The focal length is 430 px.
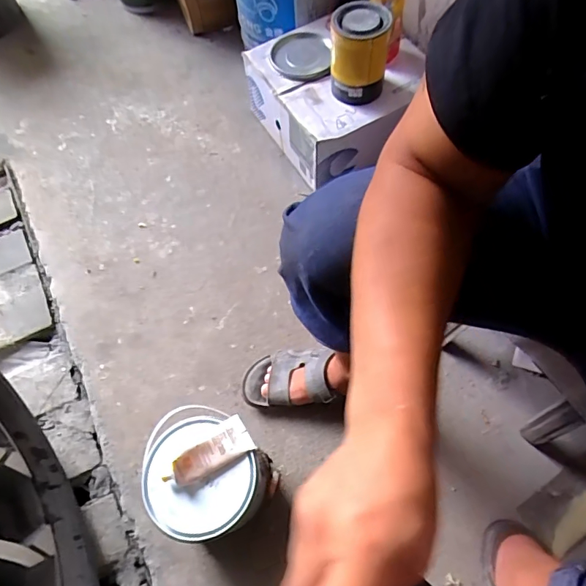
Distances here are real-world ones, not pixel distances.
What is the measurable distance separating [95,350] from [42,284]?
228 mm

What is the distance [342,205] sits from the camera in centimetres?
39.1

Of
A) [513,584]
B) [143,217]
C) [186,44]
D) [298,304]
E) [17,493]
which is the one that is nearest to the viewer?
[298,304]

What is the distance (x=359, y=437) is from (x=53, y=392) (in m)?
0.764

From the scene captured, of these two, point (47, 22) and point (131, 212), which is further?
point (47, 22)

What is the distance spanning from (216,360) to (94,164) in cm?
62.8

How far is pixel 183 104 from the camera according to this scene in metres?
1.196

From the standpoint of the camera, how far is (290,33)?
1.042 meters

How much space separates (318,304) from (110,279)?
63.9cm

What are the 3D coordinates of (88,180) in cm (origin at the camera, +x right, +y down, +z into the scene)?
(-50.0, -27.5, 106.1)

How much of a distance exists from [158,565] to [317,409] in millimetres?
354

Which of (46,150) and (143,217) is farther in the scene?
(46,150)

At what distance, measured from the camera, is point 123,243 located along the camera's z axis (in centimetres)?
96.8

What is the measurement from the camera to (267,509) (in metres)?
0.701

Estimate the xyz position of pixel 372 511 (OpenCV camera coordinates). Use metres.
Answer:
(0.042, 0.115, 0.226)

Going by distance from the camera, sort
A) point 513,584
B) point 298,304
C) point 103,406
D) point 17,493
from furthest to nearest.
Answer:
1. point 103,406
2. point 17,493
3. point 513,584
4. point 298,304

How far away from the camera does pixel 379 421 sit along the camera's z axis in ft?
0.865

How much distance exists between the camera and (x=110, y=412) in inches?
31.07

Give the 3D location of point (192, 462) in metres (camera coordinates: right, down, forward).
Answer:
(-0.133, 0.225, 0.572)

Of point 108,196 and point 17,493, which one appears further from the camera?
point 108,196

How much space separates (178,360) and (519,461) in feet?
2.078

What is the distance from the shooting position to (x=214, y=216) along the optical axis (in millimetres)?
979

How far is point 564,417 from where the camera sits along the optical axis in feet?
2.115
